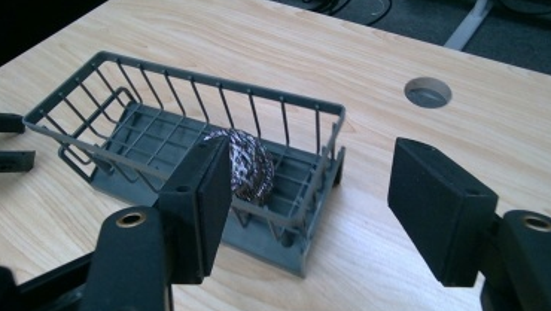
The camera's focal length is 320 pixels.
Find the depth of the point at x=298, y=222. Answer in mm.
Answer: 176 mm from the camera.
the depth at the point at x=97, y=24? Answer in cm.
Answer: The point at x=97, y=24 sits about 52.1 cm away.
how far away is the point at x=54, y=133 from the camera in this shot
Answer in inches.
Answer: Estimated at 9.5 in.
